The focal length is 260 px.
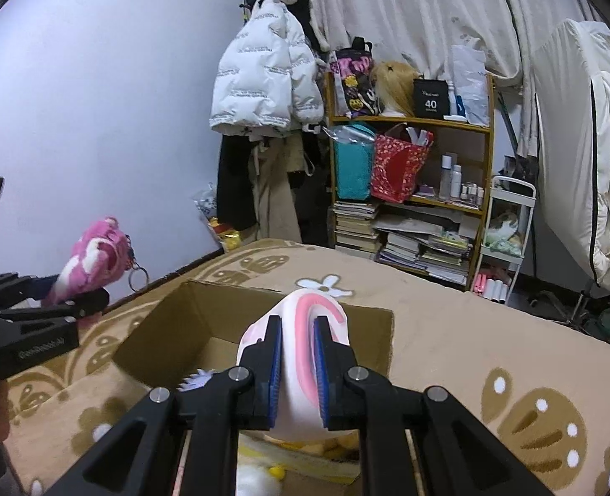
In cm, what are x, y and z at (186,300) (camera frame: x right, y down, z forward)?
(-14.8, 6.5, 29.5)

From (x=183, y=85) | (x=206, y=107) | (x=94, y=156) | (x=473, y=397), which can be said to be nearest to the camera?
(x=473, y=397)

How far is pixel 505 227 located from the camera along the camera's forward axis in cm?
80.5

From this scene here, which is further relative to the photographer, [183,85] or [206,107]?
[206,107]

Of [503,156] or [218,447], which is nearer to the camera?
[218,447]

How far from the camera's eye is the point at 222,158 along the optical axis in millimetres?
1098

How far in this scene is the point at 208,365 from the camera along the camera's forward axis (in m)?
0.30

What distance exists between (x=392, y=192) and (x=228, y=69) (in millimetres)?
797

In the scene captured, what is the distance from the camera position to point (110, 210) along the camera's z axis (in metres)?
0.92

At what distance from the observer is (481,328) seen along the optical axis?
33.5 centimetres

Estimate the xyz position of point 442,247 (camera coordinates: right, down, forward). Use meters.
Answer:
(0.589, -0.006, 1.003)

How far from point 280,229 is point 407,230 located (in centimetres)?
59.5

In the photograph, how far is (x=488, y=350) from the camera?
291 millimetres

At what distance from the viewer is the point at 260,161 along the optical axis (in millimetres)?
1104

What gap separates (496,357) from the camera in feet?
0.90

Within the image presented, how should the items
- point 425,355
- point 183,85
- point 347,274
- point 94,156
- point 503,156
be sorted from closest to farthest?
point 425,355 → point 347,274 → point 94,156 → point 503,156 → point 183,85

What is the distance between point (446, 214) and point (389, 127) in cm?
43.7

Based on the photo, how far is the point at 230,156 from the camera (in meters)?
1.08

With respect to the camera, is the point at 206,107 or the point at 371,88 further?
the point at 206,107

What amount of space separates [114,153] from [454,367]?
133.1 cm

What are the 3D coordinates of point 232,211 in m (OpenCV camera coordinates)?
(-0.337, -0.172, 1.171)

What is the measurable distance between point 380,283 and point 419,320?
119mm
